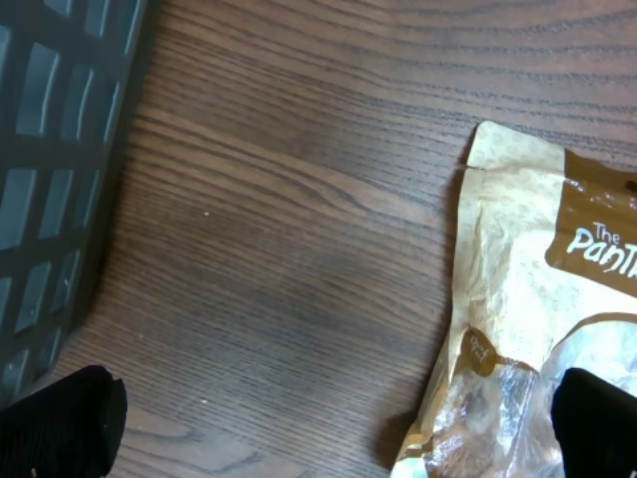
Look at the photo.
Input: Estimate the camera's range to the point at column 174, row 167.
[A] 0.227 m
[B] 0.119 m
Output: [A] 0.227 m
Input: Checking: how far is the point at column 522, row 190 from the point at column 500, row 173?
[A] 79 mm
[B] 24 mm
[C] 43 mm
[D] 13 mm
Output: [D] 13 mm
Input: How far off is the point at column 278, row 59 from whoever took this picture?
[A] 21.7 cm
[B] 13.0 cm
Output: [A] 21.7 cm
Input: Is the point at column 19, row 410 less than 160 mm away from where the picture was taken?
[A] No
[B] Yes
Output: [B] Yes
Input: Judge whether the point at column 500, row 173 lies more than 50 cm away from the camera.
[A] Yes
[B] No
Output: [B] No
